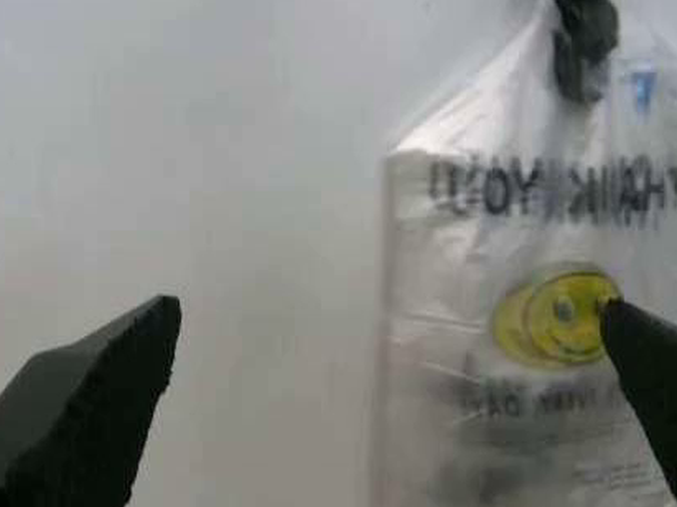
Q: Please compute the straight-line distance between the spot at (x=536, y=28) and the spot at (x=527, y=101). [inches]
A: Straight-line distance, the spot at (x=536, y=28) to the spot at (x=527, y=101): 1.9 inches.
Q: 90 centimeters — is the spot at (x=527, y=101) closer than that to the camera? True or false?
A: true
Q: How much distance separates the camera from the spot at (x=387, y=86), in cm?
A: From the viewpoint of this photo, the spot at (x=387, y=86) is 47.9 centimeters away.
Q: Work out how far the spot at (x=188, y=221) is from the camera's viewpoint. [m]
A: The depth of the spot at (x=188, y=221) is 0.475 meters.
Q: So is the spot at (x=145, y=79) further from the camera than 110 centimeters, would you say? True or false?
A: false
